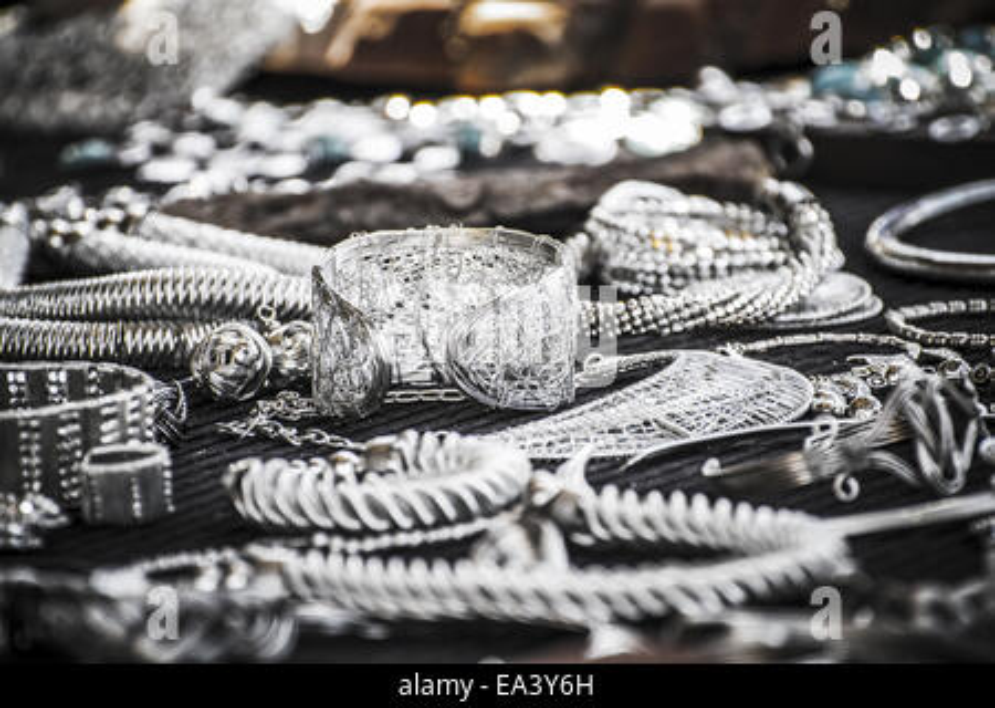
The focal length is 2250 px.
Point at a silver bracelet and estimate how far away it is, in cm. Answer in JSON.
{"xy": [385, 490], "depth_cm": 47.8}
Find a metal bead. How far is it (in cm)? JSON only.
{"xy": [233, 361], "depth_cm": 55.9}
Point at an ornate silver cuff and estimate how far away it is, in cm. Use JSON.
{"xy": [445, 319], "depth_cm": 56.7}
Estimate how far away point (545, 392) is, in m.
0.547
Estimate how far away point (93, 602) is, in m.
0.435
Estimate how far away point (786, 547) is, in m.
0.454
